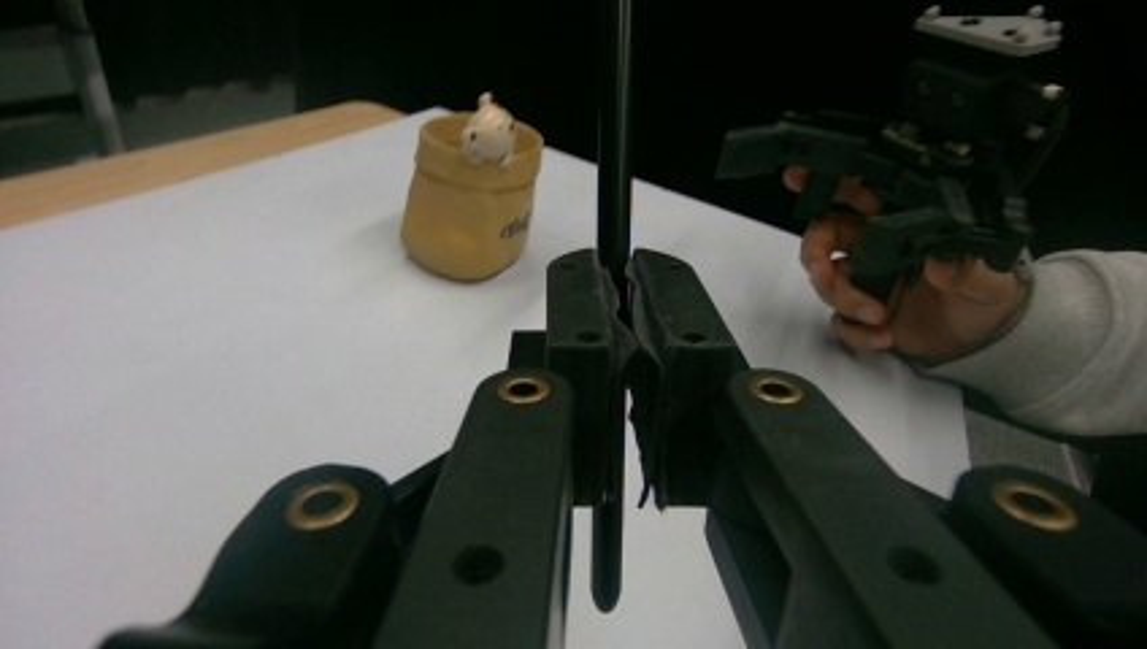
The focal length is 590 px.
Is the breadth of the pot smaller than 5 cm? Return a boolean.
false
How long is the pot from one end to the other?
I'd guess 10.5 cm.
